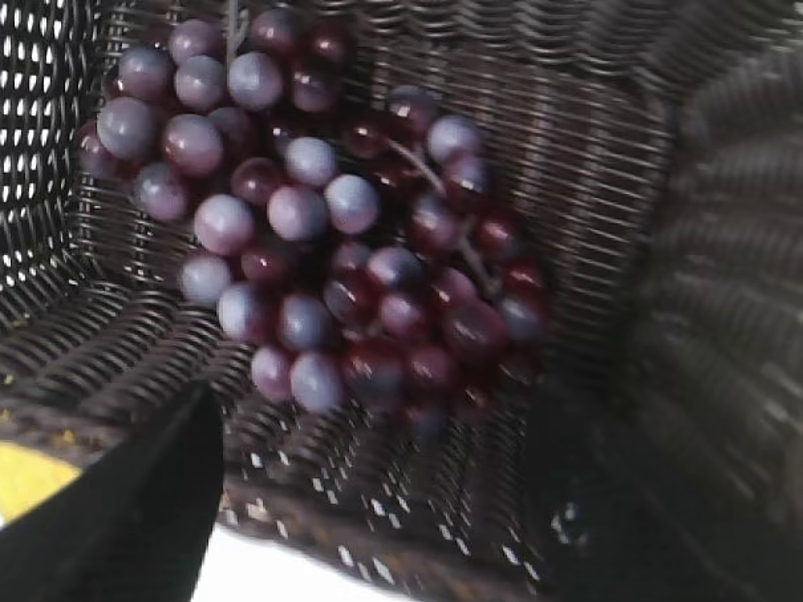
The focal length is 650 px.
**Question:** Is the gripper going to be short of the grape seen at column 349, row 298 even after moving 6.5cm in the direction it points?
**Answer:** yes

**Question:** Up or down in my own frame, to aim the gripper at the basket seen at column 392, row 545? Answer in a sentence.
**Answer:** In gripper coordinates, pointing straight at the basket seen at column 392, row 545 requires the gripper to move down.

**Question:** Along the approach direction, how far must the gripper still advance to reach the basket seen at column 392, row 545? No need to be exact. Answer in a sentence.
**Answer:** Along the tool axis, the basket seen at column 392, row 545 sits beyond the tool tip by 1in.

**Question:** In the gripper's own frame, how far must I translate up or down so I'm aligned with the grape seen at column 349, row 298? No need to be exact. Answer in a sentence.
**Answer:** The up/down offset of the grape seen at column 349, row 298 from the tool axis, in the gripper frame, is 1in down.

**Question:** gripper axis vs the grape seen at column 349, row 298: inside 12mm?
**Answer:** no

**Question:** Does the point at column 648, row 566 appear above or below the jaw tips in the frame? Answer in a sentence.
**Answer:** In the frame, the point at column 648, row 566 is below the jaw tips.

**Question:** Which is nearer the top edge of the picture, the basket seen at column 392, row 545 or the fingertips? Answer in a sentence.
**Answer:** The fingertips are nearer the top of the picture than the basket seen at column 392, row 545.

